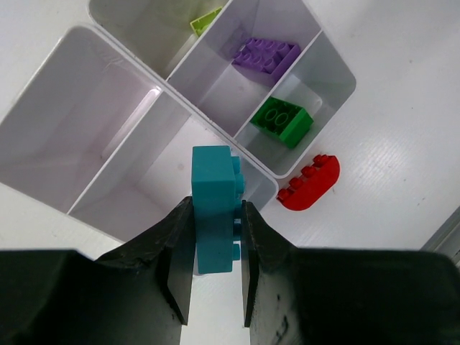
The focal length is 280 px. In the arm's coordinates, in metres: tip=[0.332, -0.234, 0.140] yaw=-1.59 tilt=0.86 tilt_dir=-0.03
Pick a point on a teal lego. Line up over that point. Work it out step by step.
Teal lego: pixel (218, 180)
Going straight down, the gripper lands at: (218, 206)
Error right in the picture: about 0.001 m
Error up in the picture: about 0.015 m
Picture right, in the arm's axes = (cos(yaw), sin(yaw)) = (cos(-1.59), sin(-1.59)) = (-0.019, -1.000)
Picture up, in the arm's axes = (-sin(yaw), cos(yaw)) = (1.000, -0.019)
Move = error right * picture right + error up * picture up = 0.001 * (-0.019, -1.000) + 0.015 * (1.000, -0.019) = (0.015, -0.001) m
Goal = tip + move = (0.332, -0.234) + (0.015, -0.001) = (0.347, -0.235) m
Distance to move = sqrt(0.015^2 + (-0.001)^2) = 0.015 m
Lined up already (within 0.02 m)? 0.015 < 0.02, so yes
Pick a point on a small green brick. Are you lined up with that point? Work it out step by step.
Small green brick: pixel (280, 118)
Going straight down, the gripper lands at: (218, 206)
Error right in the picture: about 0.052 m
Error up in the picture: about 0.065 m
Picture right, in the arm's axes = (cos(yaw), sin(yaw)) = (cos(-1.59), sin(-1.59)) = (-0.019, -1.000)
Picture up, in the arm's axes = (-sin(yaw), cos(yaw)) = (1.000, -0.019)
Move = error right * picture right + error up * picture up = 0.052 * (-0.019, -1.000) + 0.065 * (1.000, -0.019) = (0.064, -0.053) m
Goal = tip + move = (0.332, -0.234) + (0.064, -0.053) = (0.396, -0.287) m
Distance to move = sqrt(0.064^2 + (-0.053)^2) = 0.083 m
Lined up (within 0.02 m)? 0.083 >= 0.02, so no
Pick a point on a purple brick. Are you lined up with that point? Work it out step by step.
Purple brick: pixel (262, 60)
Going straight down, the gripper lands at: (218, 206)
Error right in the picture: about 0.033 m
Error up in the picture: about 0.109 m
Picture right, in the arm's axes = (cos(yaw), sin(yaw)) = (cos(-1.59), sin(-1.59)) = (-0.019, -1.000)
Picture up, in the arm's axes = (-sin(yaw), cos(yaw)) = (1.000, -0.019)
Move = error right * picture right + error up * picture up = 0.033 * (-0.019, -1.000) + 0.109 * (1.000, -0.019) = (0.108, -0.035) m
Goal = tip + move = (0.332, -0.234) + (0.108, -0.035) = (0.440, -0.269) m
Distance to move = sqrt(0.108^2 + (-0.035)^2) = 0.114 m
Lined up (within 0.02 m)? 0.114 >= 0.02, so no
